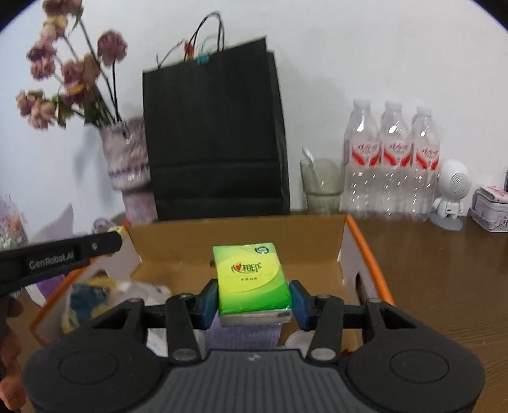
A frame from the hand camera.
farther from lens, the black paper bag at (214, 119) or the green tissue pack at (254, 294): The black paper bag.
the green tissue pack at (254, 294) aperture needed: 1.4 in.
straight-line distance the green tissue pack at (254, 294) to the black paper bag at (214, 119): 12.8 in.
